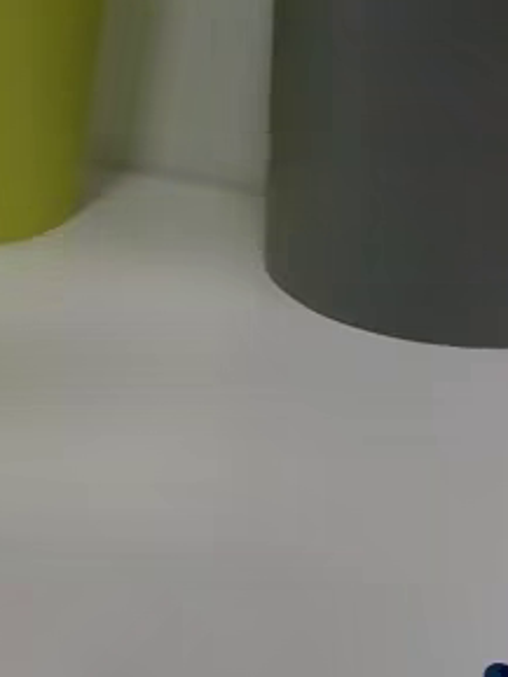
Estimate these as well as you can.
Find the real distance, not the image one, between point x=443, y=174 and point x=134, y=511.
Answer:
7.5 in
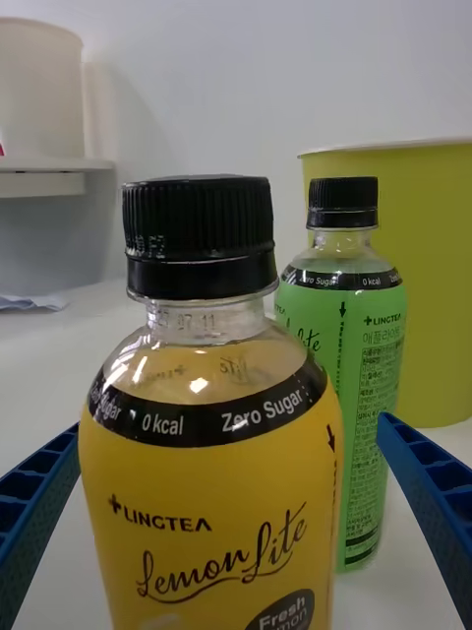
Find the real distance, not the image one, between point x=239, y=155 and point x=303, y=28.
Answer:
7.4 in
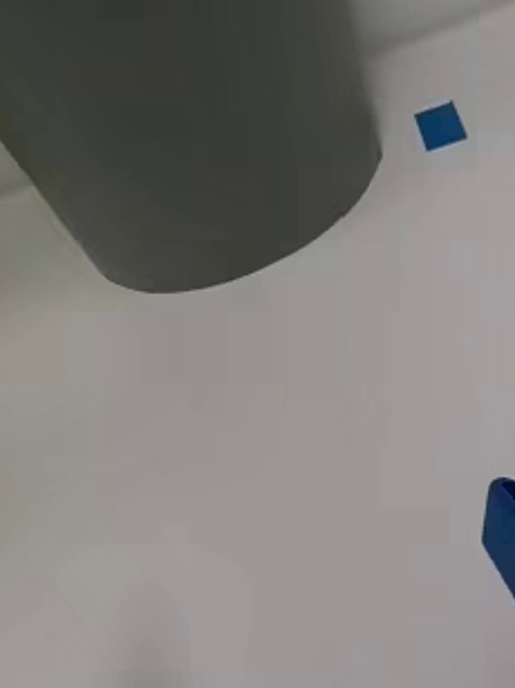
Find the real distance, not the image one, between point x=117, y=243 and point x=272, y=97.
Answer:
3.8 in
